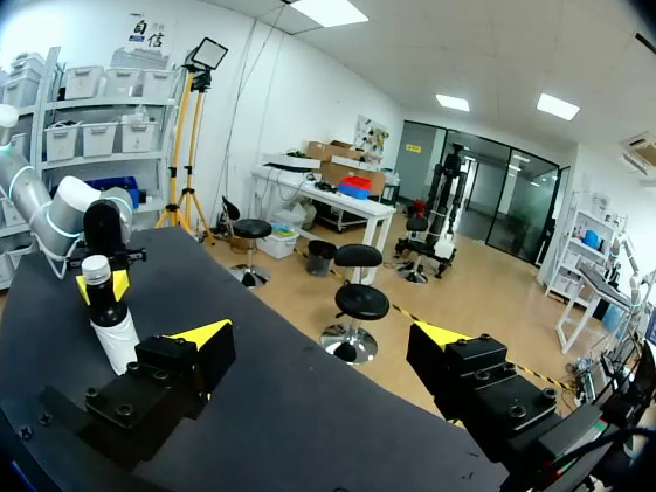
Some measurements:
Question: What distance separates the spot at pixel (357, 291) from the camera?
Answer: around 1.40 m

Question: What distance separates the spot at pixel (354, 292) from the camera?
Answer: around 1.39 m

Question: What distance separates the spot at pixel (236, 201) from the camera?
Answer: around 2.71 m

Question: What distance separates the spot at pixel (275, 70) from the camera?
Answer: around 2.32 m

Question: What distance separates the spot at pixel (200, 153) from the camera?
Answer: around 2.13 m

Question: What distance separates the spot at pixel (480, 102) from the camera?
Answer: around 2.86 m

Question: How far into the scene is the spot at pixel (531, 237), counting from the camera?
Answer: around 3.85 m

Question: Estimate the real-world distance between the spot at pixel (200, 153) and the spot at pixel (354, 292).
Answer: around 2.01 m

